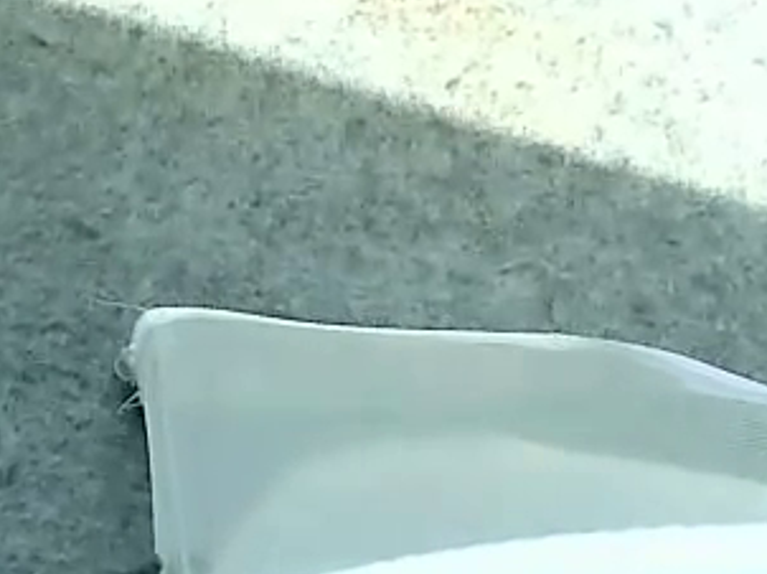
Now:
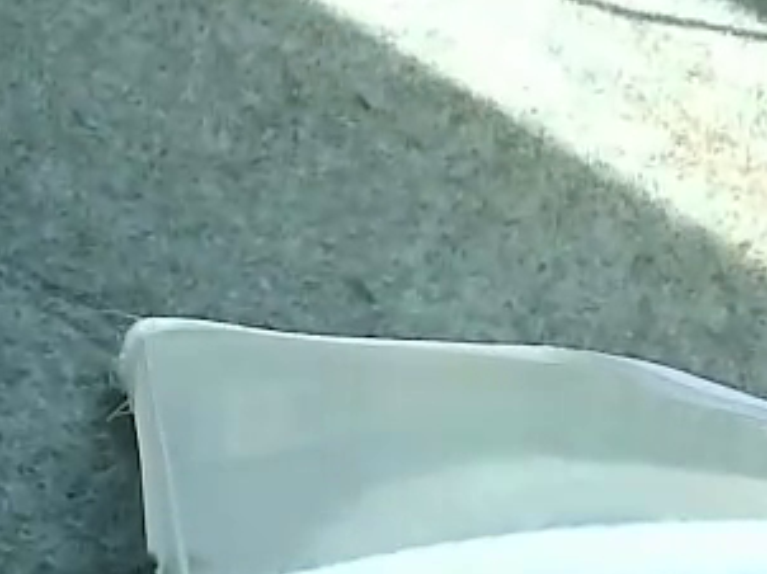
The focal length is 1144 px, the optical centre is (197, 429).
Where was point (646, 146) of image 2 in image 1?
[331, 10]
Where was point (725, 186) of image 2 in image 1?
[419, 31]
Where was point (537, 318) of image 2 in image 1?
[262, 210]
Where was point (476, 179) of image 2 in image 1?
[169, 87]
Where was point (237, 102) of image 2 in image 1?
out of view
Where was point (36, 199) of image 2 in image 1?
out of view
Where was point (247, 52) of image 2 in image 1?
out of view
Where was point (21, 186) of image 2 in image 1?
out of view
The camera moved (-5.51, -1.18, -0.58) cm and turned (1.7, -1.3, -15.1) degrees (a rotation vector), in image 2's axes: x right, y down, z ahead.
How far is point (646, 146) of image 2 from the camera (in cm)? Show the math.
In image 1: (331, 10)
Lens distortion: small
Without the rotation = (331, 10) rotated by (-1.7, 1.3, 15.1) degrees = (455, 98)
Shift in x = 455 - 646 = -191 px
Pixels from centre = 455 - 197 = 258 px
Depth = (focal length * move right - pixels from centre * move ahead) / shift = (1144 * (-5.51) - 258 * (-0.58)) / (-191) = (-6303.44 - (-149.64)) / (-191) = -6153.8 / (-191) = 32.2 cm
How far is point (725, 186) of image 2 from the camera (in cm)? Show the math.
In image 1: (419, 31)
Lens distortion: small
Without the rotation = (419, 31) rotated by (-1.7, 1.3, 15.1) degrees = (535, 141)
Shift in x = 535 - 725 = -190 px
Pixels from centre = 535 - 197 = 338 px
Depth = (focal length * move right - pixels from centre * move ahead) / shift = (1144 * (-5.51) - 338 * (-0.58)) / (-190) = (-6303.44 - (-196.04)) / (-190) = -6107.4 / (-190) = 32.1 cm
